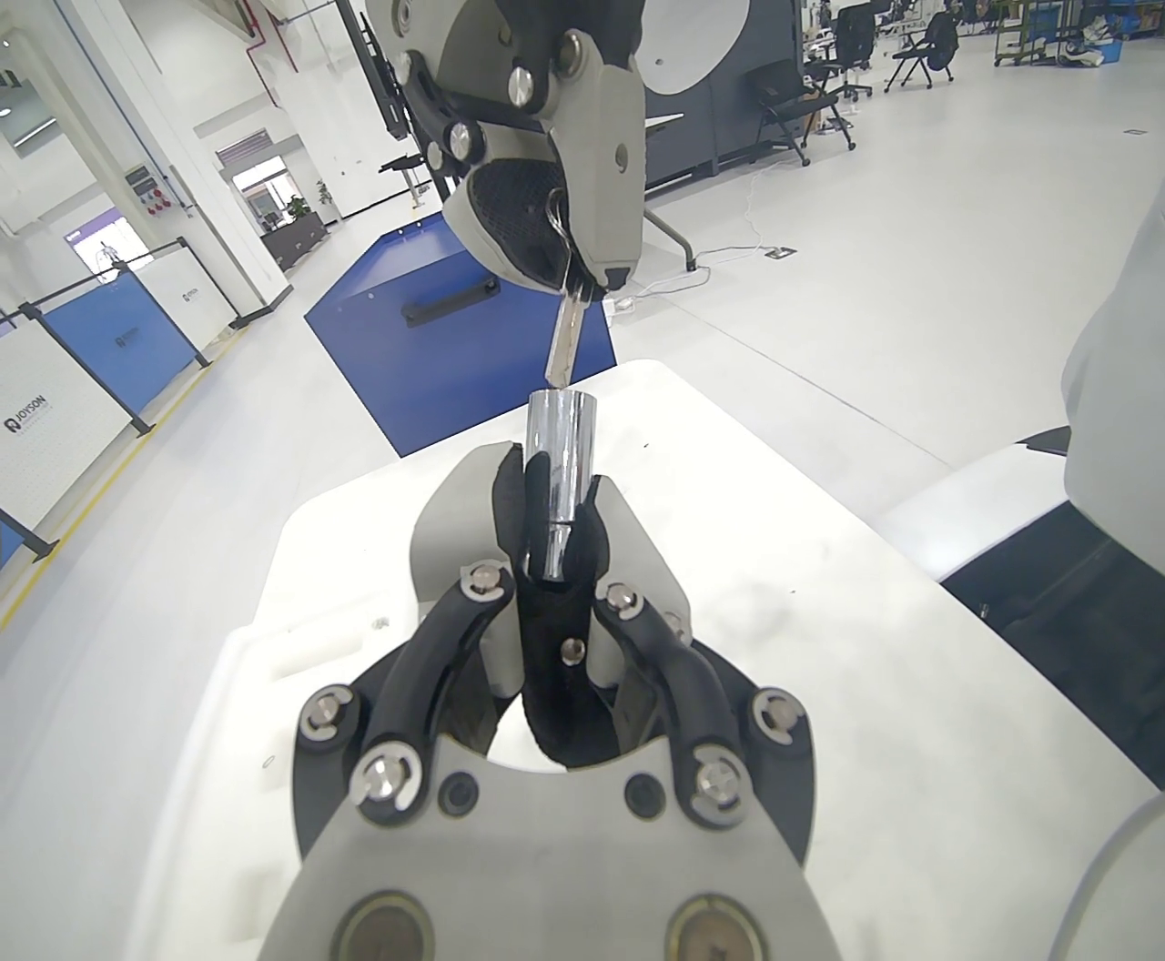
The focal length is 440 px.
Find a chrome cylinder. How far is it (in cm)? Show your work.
Location: (560, 421)
Edge pixels: (551, 581), (563, 390)
Apparent size = sqrt((563 - 551)**2 + (581 - 390)**2) = 191 px
True size ~ 5.4 cm
Depth = focal length * true size / apparent size = 440 * 5.4 / 191 = 12.4 cm
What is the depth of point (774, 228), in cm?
249.9
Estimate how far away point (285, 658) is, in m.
0.389
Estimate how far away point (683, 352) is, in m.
1.850
